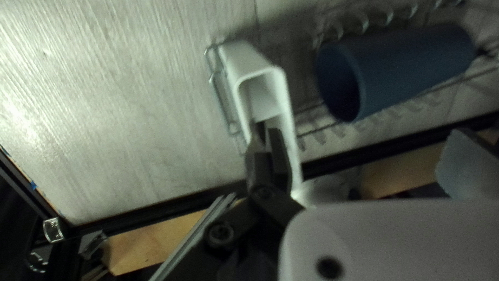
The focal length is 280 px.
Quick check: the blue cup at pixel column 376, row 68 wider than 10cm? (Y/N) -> N
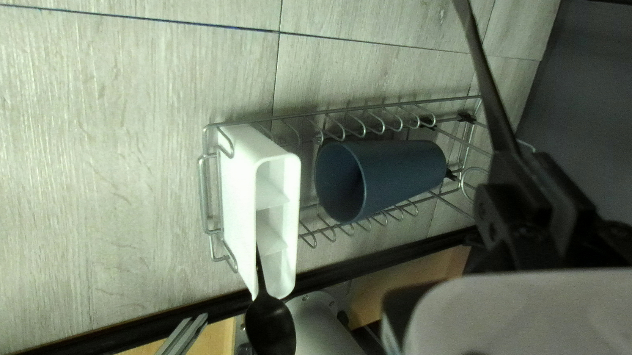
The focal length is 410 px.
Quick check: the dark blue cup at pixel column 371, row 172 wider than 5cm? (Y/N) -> Y
